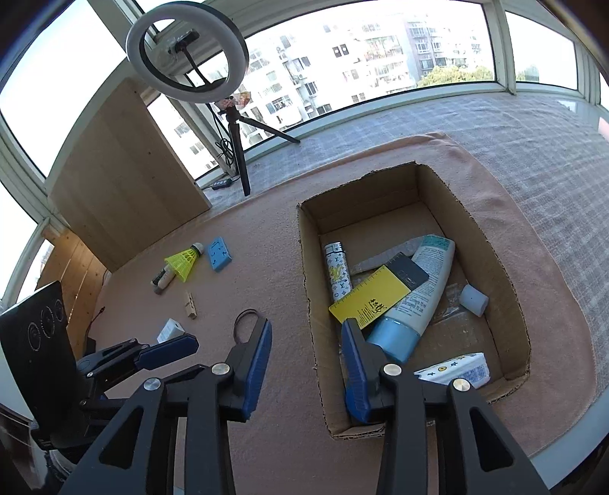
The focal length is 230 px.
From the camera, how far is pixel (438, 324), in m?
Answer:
I'd estimate 0.198 metres.
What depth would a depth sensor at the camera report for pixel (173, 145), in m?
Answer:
0.518 metres.
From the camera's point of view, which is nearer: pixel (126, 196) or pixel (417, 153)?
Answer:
Pixel (417, 153) is closer to the camera.
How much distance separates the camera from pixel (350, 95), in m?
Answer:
Estimated at 0.486 metres.
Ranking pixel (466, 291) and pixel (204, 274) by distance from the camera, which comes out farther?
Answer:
The farther one is pixel (204, 274).
